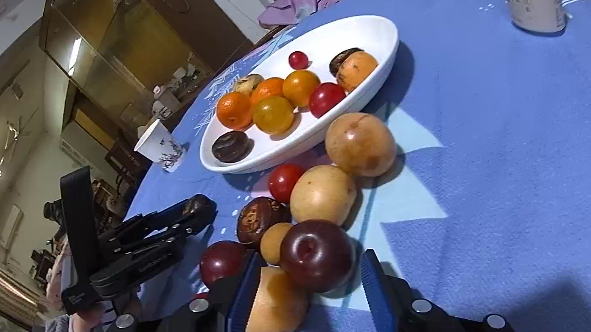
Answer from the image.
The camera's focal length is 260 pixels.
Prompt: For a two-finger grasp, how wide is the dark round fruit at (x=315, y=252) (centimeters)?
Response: 3.8 cm

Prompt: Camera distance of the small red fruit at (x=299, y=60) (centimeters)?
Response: 31.1 cm

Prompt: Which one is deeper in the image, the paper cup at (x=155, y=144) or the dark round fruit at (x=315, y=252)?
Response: the paper cup

